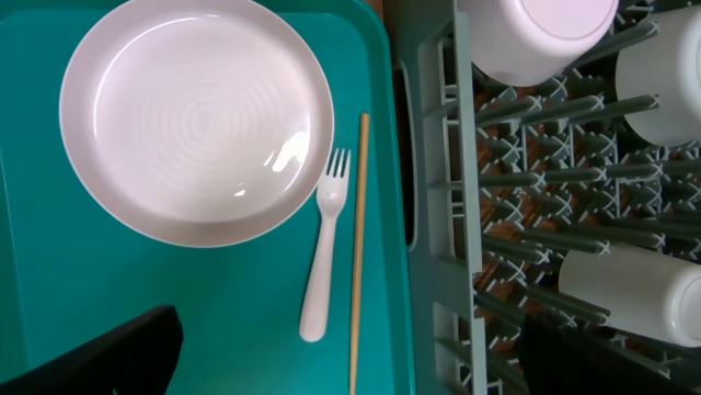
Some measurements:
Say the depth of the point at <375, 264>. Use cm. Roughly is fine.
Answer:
31 centimeters.
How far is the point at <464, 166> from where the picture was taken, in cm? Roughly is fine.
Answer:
22 centimeters.
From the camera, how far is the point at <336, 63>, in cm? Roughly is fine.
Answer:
30 centimeters.
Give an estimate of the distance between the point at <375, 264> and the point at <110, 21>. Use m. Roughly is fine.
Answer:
0.27 meters.
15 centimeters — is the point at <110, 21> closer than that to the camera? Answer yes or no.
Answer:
No.
